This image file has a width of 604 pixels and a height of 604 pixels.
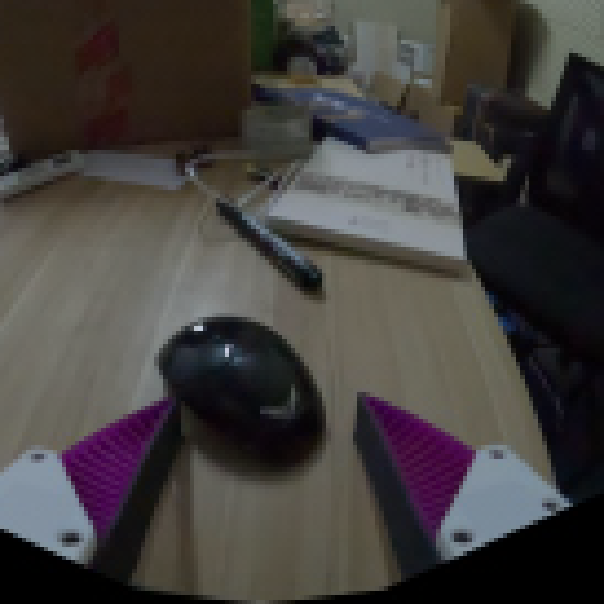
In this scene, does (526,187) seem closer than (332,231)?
No

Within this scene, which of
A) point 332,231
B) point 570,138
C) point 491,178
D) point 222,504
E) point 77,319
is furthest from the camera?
point 491,178

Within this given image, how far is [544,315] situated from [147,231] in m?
0.775

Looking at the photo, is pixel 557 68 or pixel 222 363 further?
pixel 557 68

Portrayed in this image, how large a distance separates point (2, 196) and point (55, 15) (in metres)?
0.274

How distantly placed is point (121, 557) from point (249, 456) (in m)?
0.122

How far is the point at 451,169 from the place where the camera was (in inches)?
17.81

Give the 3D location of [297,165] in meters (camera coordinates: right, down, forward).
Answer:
(-0.003, -0.162, 0.441)

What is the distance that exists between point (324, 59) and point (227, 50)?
658mm

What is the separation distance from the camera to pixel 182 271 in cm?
30.0

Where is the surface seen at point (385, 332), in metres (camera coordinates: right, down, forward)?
(0.059, 0.022, 0.266)

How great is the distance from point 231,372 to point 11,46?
591 millimetres

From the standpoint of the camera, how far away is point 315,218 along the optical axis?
336mm

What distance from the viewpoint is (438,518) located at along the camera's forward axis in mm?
80

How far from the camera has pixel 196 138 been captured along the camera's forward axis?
525mm

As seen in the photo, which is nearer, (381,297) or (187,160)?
(381,297)

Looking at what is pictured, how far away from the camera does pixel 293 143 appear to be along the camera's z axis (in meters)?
0.461

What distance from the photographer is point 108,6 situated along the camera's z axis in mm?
353

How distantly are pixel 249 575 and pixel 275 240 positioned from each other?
0.808 feet

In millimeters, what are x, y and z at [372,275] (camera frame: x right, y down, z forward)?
(58, -21, 310)

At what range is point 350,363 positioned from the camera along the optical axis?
0.244 meters

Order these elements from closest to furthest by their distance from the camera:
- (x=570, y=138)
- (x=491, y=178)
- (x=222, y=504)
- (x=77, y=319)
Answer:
1. (x=222, y=504)
2. (x=77, y=319)
3. (x=570, y=138)
4. (x=491, y=178)

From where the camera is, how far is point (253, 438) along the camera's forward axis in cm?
17.9
